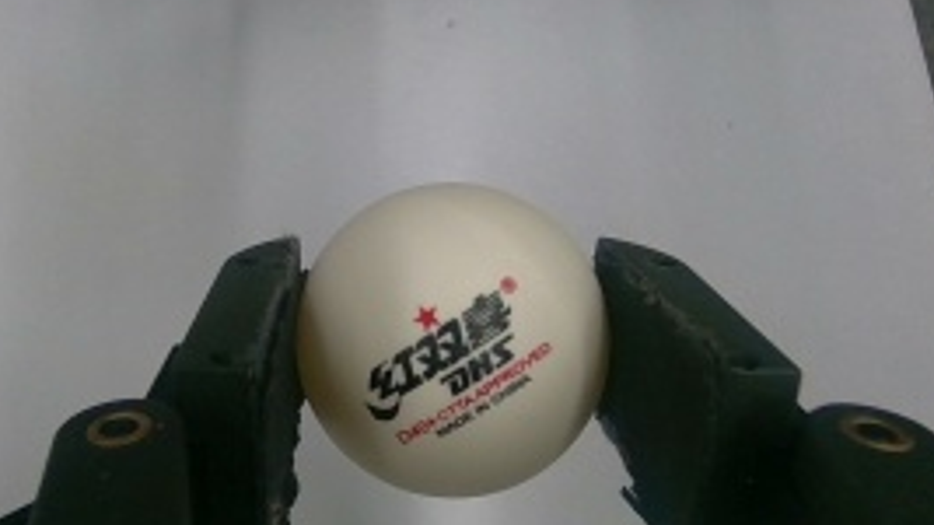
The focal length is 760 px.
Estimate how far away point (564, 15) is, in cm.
20.5
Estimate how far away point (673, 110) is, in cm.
19.7
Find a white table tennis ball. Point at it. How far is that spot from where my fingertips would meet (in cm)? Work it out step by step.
Where the fingertips would meet: pixel (450, 295), depth ≈ 11.2 cm
White table tennis ball: pixel (449, 306), depth ≈ 8.2 cm
Forward = object depth - fingertip depth = 8.2 - 11.2 = -3.0 cm
Right of the fingertips ≈ -0.3 cm
Down from the fingertips ≈ -0.1 cm
Straight-line distance = √(forward² + right² + down²) = √((-3.0)² + (-0.3)² + (-0.1)²) = 3.0 cm
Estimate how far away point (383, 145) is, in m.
0.199
